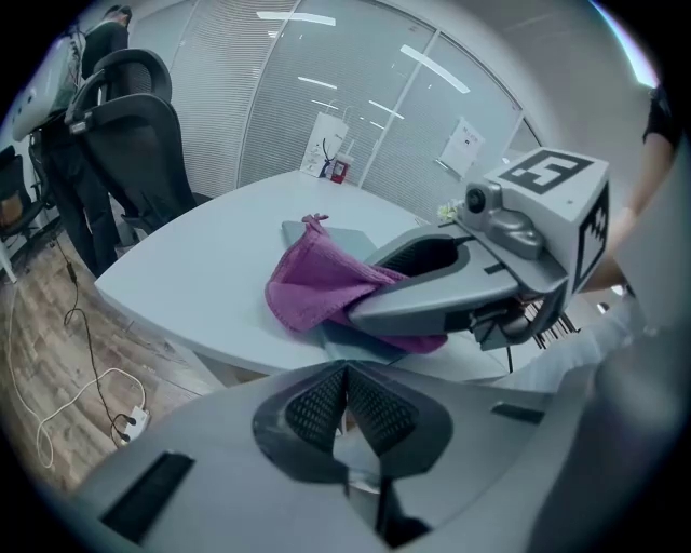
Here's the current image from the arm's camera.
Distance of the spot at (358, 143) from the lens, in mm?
1109 mm

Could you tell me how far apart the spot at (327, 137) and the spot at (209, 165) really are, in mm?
1440 mm

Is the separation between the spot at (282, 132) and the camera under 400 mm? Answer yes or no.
no

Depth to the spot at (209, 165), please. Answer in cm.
112.6 cm

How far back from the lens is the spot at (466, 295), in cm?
7.2 cm

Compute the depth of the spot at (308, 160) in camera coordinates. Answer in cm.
65.1 cm

